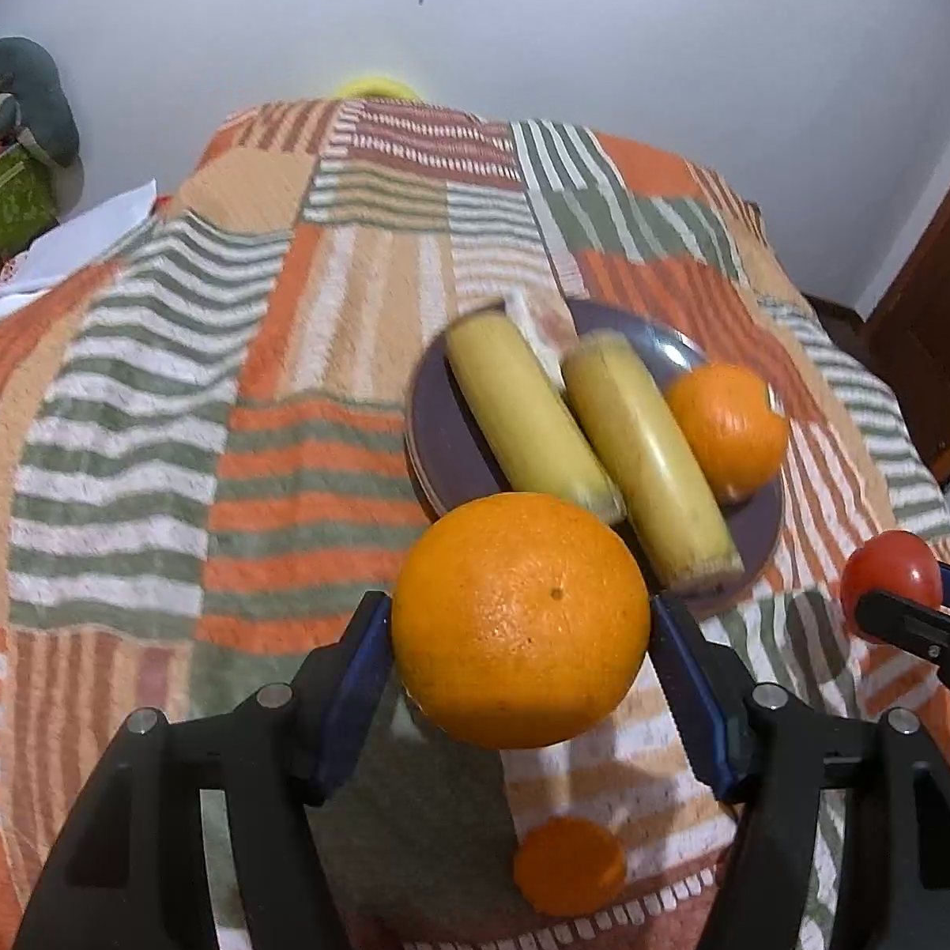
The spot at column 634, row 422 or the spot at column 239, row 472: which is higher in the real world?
the spot at column 634, row 422
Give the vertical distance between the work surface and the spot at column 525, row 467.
23 mm
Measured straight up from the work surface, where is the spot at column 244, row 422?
0 mm
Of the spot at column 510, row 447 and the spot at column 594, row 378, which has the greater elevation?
the spot at column 594, row 378
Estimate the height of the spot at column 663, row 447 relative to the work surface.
45 mm
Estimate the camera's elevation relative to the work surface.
168 mm
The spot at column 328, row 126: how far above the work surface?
34 mm
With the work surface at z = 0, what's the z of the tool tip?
46 mm
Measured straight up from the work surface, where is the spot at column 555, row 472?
29 mm
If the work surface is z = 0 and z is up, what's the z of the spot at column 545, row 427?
31 mm
